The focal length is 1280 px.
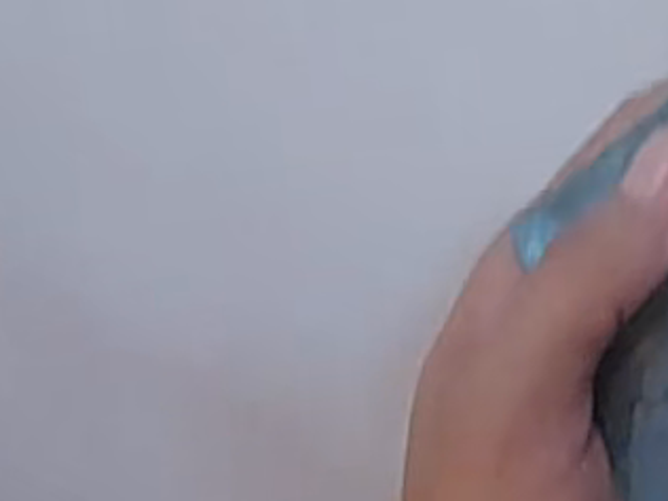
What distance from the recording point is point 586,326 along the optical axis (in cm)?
23.9

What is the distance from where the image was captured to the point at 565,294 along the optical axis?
239 millimetres

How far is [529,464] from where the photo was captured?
0.241 m

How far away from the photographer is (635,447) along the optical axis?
0.244 metres

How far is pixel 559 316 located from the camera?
238mm

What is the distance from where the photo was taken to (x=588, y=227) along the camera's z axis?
24.3 centimetres

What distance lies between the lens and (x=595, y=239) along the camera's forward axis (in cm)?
24.1

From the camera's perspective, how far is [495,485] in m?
0.243

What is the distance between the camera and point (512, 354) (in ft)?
0.791
